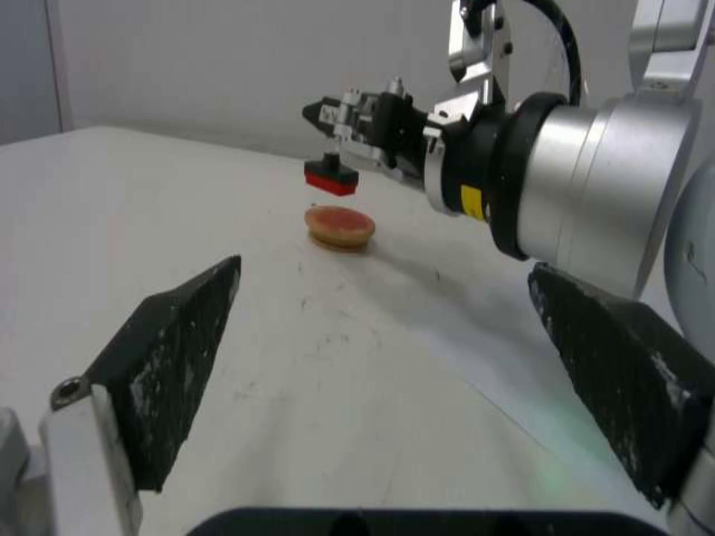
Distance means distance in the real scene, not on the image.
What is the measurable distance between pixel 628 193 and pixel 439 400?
12.8 cm

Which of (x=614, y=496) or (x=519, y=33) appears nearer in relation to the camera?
(x=614, y=496)

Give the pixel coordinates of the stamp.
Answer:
[331,178]

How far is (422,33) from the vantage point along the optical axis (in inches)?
20.98

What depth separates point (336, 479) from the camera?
0.163 m

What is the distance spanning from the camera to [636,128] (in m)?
0.182

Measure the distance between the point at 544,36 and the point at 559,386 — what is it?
424 mm

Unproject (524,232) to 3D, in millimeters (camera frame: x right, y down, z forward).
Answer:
(101, -16, 221)

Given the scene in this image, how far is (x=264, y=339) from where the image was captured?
24.4cm

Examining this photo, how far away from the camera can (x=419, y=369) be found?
0.238 m

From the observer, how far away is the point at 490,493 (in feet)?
0.549

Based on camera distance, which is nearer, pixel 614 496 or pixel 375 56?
pixel 614 496

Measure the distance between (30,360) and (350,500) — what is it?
188 millimetres

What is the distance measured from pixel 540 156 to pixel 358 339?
0.144 m

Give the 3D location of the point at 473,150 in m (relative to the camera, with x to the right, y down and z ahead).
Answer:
(0.076, -0.058, 0.239)

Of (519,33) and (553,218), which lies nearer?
(553,218)

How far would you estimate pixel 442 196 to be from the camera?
262 mm

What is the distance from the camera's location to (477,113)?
0.807 feet
